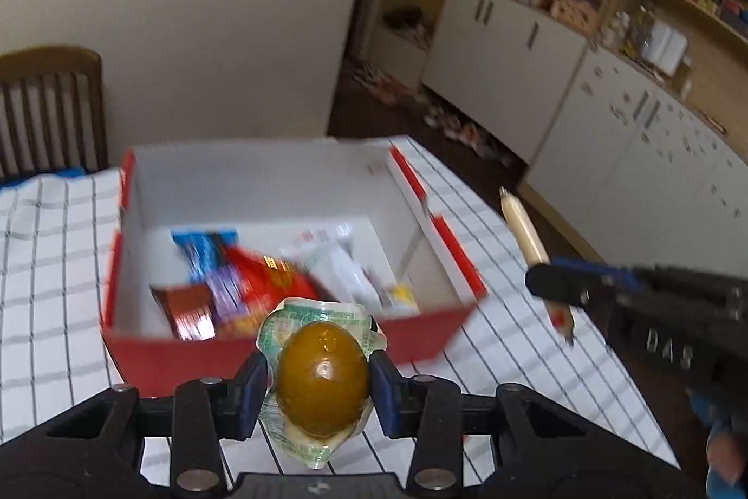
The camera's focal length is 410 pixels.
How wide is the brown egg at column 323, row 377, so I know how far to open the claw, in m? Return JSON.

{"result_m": 0.030}

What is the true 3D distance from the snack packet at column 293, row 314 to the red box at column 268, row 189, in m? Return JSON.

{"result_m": 0.298}

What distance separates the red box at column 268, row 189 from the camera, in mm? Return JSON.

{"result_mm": 426}

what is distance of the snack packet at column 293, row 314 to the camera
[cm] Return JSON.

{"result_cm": 14.7}

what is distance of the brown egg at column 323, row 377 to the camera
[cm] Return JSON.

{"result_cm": 12.1}

